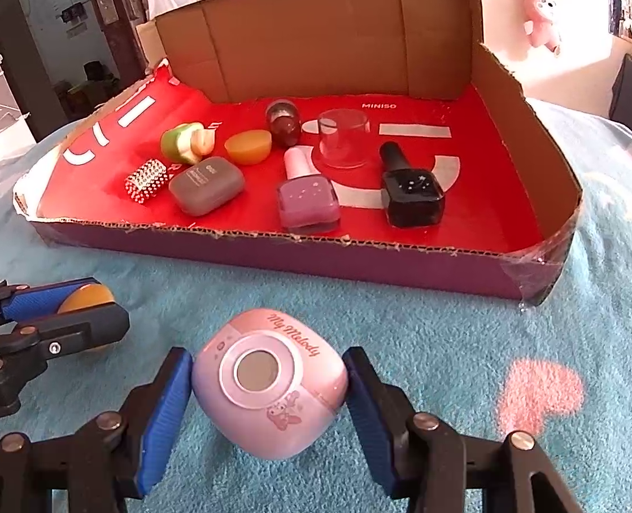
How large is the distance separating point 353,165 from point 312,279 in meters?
0.11

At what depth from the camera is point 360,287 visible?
0.17 metres

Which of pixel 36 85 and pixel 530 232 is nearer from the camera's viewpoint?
pixel 530 232

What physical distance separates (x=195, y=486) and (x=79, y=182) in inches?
10.42

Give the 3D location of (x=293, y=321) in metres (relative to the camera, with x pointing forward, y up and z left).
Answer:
(0.113, -0.021, 0.007)

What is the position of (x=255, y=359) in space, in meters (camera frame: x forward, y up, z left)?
(0.102, -0.032, 0.018)

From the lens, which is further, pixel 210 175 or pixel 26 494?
pixel 210 175

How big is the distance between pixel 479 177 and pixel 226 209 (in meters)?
0.18

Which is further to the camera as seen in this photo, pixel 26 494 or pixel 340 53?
pixel 340 53

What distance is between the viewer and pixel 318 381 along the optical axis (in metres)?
0.10

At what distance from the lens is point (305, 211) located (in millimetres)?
192

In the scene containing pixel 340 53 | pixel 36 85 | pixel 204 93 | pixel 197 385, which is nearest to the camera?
pixel 197 385

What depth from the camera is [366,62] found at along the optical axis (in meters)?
0.31

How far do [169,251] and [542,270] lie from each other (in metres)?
0.19

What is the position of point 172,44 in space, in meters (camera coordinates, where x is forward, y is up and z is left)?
(0.331, 0.257, 0.161)

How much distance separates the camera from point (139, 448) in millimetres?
62

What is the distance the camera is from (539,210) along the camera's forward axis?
15.0 centimetres

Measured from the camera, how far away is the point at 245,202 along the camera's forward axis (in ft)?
0.75

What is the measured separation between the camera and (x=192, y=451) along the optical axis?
0.12 m

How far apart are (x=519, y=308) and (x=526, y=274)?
0.03m

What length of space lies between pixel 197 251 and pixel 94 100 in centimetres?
426.7

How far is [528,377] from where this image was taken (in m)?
0.13

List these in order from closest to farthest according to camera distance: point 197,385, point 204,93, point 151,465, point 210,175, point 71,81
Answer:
point 151,465, point 197,385, point 210,175, point 204,93, point 71,81
